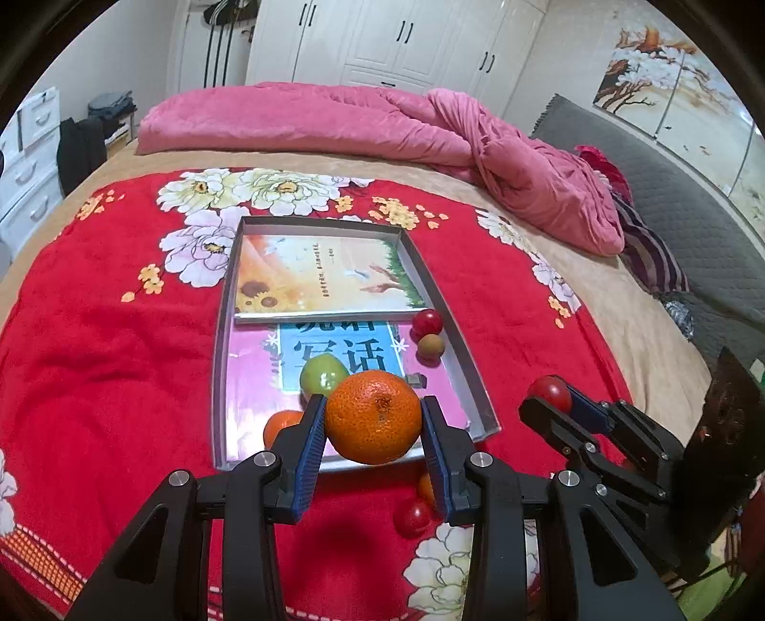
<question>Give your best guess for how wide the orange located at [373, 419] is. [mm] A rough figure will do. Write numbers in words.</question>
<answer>thirty-six millimetres</answer>
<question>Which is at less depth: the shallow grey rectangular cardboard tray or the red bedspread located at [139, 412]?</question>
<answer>the red bedspread</answer>
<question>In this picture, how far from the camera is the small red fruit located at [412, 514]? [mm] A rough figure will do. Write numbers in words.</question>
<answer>one hundred eighty-five millimetres</answer>
